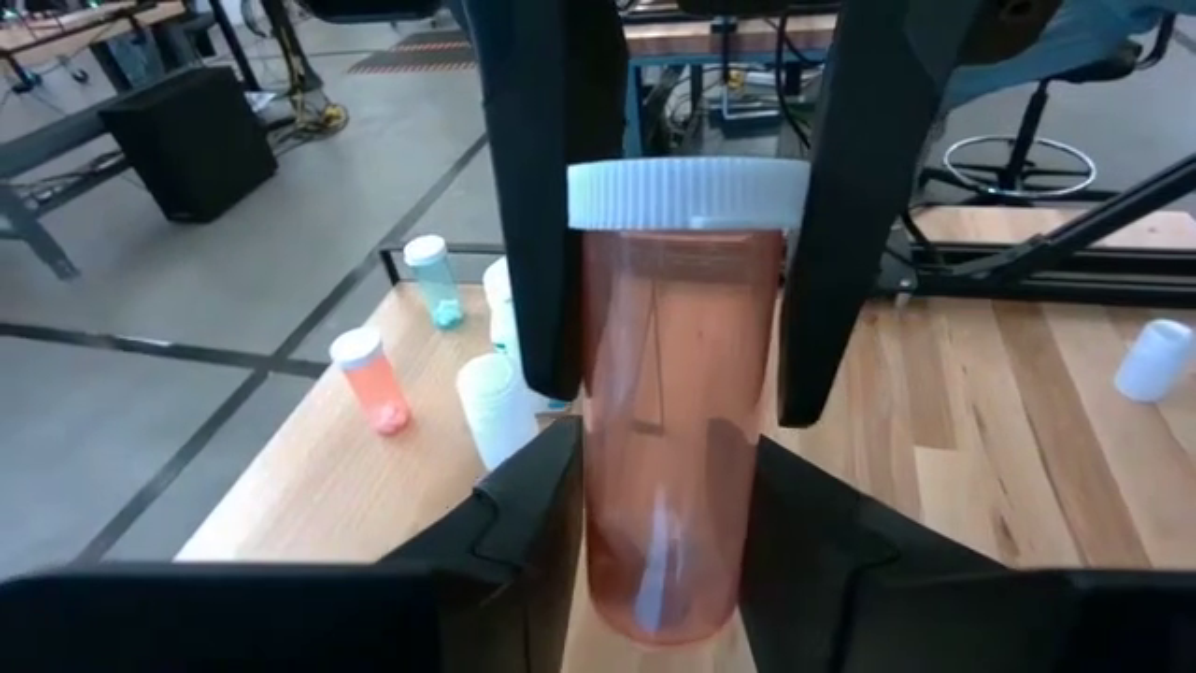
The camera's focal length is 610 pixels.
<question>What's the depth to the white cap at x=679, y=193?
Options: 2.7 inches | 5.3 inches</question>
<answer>2.7 inches</answer>
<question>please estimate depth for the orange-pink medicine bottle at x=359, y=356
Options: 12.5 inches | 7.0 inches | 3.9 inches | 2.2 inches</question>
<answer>12.5 inches</answer>
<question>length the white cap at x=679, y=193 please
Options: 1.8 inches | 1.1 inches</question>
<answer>1.1 inches</answer>
